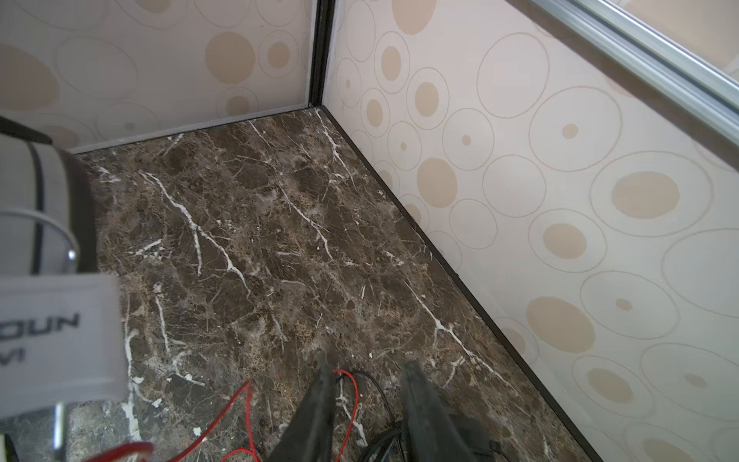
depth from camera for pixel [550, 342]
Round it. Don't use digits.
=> forty-nine centimetres
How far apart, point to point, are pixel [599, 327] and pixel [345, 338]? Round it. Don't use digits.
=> forty-one centimetres
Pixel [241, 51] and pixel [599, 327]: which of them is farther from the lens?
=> pixel [241, 51]
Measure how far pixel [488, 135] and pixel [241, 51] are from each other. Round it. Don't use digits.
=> fifty-four centimetres
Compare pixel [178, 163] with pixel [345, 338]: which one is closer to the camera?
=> pixel [345, 338]
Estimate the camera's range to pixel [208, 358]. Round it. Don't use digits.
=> thirty-seven centimetres
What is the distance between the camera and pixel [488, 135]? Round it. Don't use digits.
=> forty-four centimetres
